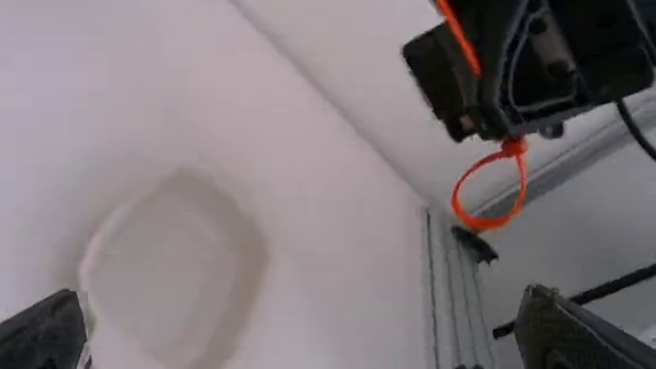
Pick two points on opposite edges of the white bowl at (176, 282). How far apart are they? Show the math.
Actual span ≈ 14.2 cm
Edge pixels: (97, 232), (240, 342)
Apparent span = √((240 - 97)² + (342 - 232)²) = 180 px
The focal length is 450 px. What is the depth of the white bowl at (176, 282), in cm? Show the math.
Depth = focal length · actual span / apparent span = 450 · 14.2 / 180 = 35.5 cm
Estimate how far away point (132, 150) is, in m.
0.449
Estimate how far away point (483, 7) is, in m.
0.209
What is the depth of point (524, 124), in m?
0.181
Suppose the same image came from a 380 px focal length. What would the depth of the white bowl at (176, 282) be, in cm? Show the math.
Depth = focal length · actual span / apparent span = 380 · 14.2 / 180 = 30.0 cm
